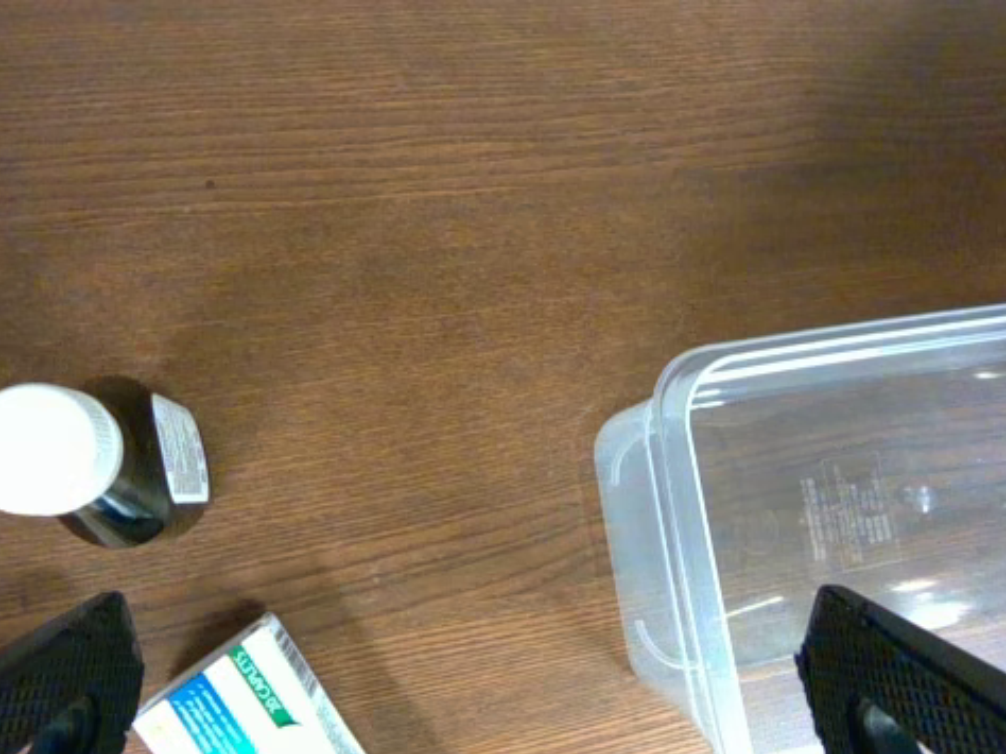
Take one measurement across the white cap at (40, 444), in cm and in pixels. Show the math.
Real span ≈ 3.0 cm
Opposite edges: (40, 385), (40, 515)
Span in the image = 515 − 385 = 130 px
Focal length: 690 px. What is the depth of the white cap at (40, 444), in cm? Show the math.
Distance = focal length × real span ÷ span in the image = 690 × 3.0 ÷ 130 = 15.9 cm
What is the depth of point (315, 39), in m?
0.30
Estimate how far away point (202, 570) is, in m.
0.26
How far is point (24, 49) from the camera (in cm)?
28.1
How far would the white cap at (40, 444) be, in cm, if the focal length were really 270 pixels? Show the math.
Distance = focal length × real span ÷ span in the image = 270 × 3.0 ÷ 130 = 6.2 cm
